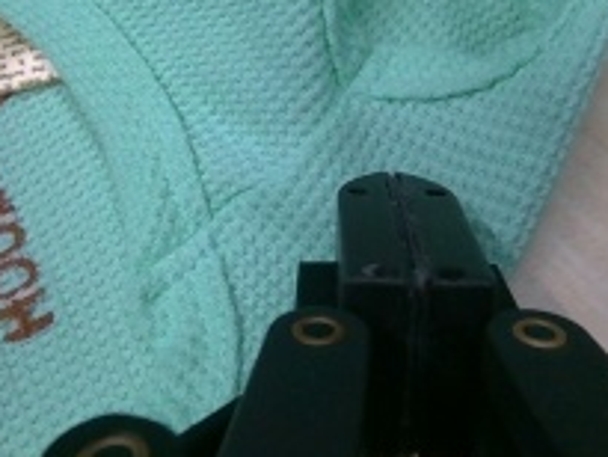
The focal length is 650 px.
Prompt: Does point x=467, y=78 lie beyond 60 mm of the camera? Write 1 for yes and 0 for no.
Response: 1

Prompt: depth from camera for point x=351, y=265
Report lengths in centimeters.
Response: 7.6 cm

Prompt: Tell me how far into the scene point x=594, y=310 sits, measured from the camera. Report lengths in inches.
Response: 4.2 in

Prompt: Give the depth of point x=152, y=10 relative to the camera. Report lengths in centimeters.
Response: 10.7 cm

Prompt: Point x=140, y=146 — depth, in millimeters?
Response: 100 mm

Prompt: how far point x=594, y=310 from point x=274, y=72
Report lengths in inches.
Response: 2.6 in

